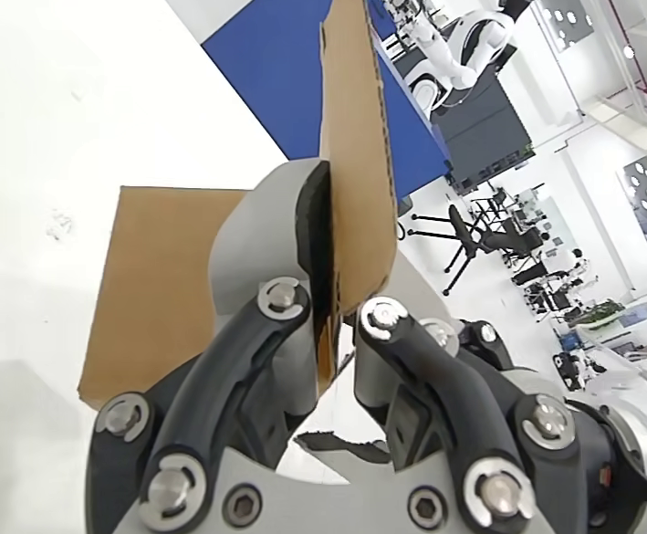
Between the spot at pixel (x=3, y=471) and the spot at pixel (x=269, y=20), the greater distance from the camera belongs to the spot at pixel (x=269, y=20).
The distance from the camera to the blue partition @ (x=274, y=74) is thirty-nine inches.
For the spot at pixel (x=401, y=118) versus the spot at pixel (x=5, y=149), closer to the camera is the spot at pixel (x=5, y=149).
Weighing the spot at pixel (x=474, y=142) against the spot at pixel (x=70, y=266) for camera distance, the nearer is the spot at pixel (x=70, y=266).
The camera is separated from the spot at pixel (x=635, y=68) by two hundred fifty inches.
